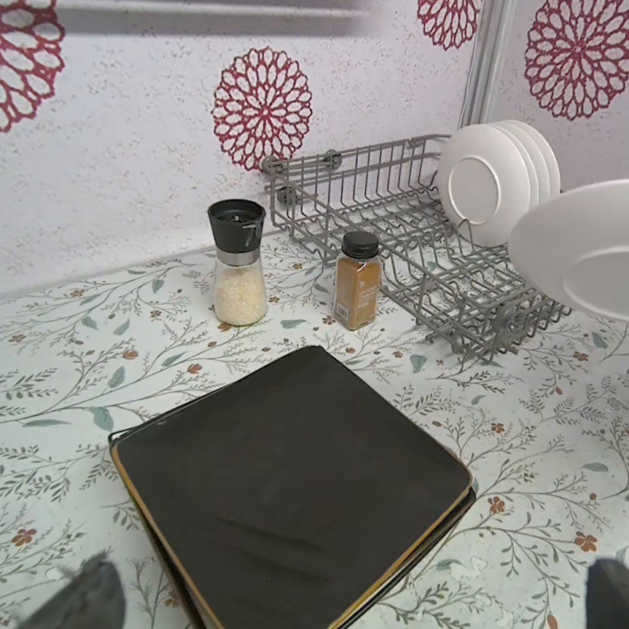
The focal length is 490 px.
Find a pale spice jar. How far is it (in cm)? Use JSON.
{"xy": [361, 268], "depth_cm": 56.3}
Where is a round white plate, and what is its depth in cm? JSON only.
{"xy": [482, 174], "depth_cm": 74.6}
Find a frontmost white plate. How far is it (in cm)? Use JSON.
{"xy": [623, 247], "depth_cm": 29.5}
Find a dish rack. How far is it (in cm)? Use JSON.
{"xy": [453, 280], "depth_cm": 71.9}
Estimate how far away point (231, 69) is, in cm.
69.0
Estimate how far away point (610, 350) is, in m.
0.620
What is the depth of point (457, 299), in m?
0.673
